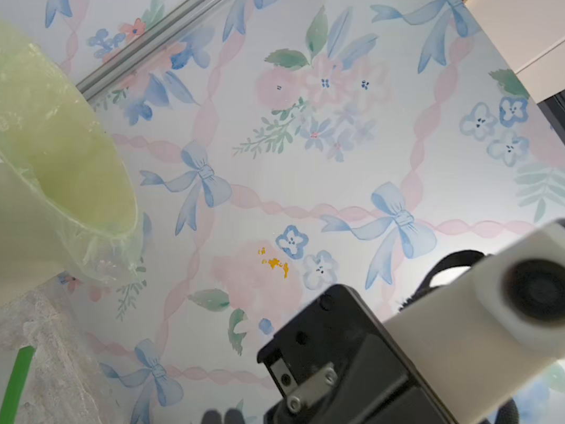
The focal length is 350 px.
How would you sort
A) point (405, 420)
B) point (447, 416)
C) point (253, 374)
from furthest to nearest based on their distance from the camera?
point (253, 374) > point (447, 416) > point (405, 420)

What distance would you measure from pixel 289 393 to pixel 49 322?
2.003 feet

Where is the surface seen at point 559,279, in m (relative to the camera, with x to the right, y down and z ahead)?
(0.088, 0.021, 0.131)

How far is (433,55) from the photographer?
731 mm

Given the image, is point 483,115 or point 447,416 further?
point 483,115

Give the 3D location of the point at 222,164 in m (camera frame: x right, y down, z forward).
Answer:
(-0.131, -0.092, 0.736)

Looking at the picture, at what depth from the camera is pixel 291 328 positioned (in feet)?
0.613

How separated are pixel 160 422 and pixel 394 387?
0.742 metres

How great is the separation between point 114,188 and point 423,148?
22.07 inches

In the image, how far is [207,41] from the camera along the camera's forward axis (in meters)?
0.748

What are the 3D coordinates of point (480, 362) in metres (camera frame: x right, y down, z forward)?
(0.076, 0.056, 0.153)

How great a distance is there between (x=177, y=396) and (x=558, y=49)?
230.4 cm

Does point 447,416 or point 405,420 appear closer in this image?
point 405,420

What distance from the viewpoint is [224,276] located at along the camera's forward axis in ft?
2.372

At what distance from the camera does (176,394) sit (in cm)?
71.4

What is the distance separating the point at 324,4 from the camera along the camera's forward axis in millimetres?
744

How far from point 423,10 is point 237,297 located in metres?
0.632

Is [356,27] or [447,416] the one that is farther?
[356,27]

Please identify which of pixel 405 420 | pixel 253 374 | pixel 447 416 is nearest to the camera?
pixel 405 420

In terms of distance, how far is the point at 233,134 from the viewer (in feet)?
2.421

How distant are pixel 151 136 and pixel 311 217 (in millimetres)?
381

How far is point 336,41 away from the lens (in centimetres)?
73.9

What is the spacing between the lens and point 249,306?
2.358 ft
